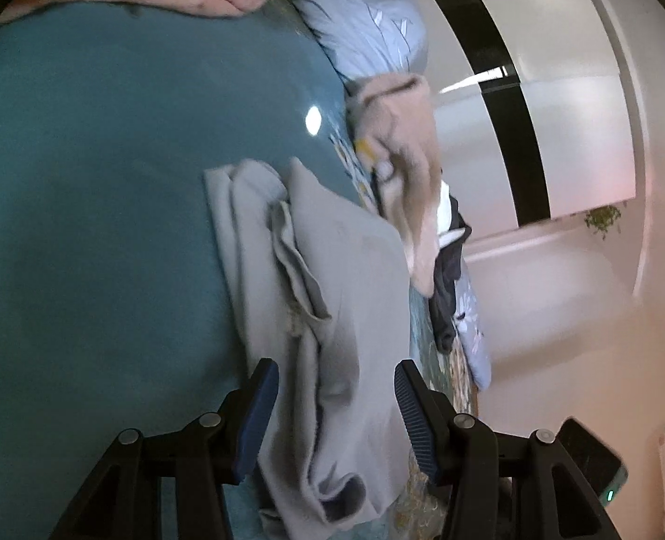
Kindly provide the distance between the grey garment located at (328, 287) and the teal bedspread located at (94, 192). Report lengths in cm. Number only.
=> 12.6
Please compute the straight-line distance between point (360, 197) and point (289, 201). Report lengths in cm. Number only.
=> 23.3
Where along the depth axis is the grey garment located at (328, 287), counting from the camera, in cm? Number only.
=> 15.6
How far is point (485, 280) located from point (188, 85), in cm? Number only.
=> 257.5
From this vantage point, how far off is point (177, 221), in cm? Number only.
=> 12.0
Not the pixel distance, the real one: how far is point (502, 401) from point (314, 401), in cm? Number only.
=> 266.8
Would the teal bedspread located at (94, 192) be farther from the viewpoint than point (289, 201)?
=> No
